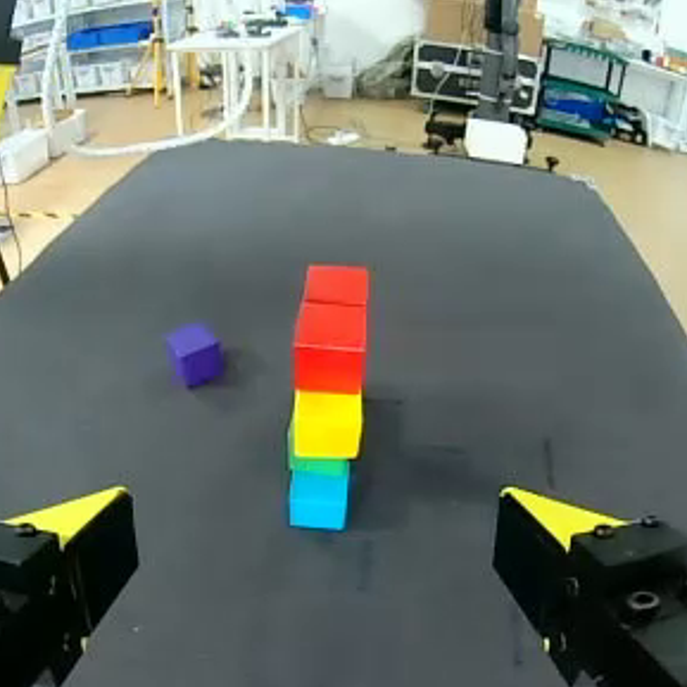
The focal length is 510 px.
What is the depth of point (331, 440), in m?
0.228
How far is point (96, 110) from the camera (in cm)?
357.3
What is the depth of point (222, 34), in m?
2.102
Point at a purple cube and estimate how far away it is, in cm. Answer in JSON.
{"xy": [191, 355], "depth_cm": 33.4}
